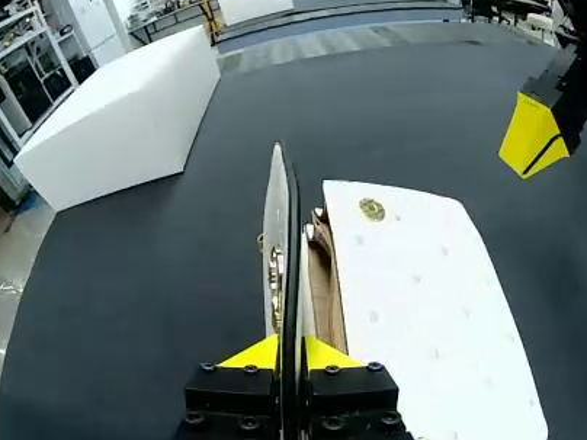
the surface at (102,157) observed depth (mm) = 400
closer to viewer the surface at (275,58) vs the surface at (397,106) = surface at (397,106)
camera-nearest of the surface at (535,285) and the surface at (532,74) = surface at (535,285)
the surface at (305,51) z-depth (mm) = 699
